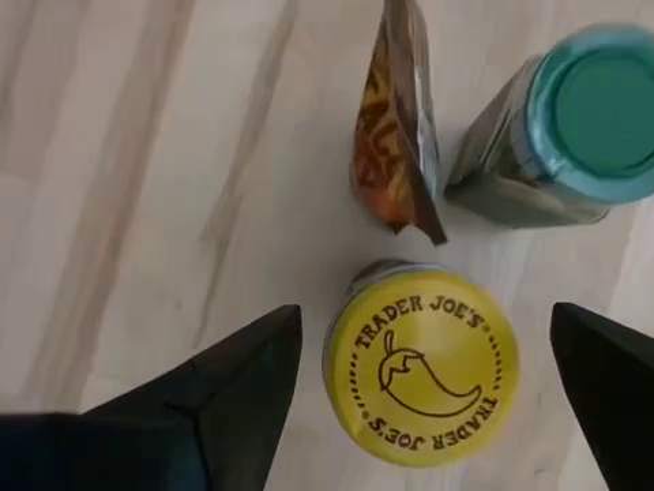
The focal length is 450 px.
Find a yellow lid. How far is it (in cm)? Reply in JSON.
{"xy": [423, 348], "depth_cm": 10.6}
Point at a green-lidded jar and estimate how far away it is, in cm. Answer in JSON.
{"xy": [579, 138], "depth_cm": 10.9}
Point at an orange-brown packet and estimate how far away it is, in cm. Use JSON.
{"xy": [398, 162], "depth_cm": 10.9}
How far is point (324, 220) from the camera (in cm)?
21.2
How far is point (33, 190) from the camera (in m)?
0.207
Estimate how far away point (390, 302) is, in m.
0.106
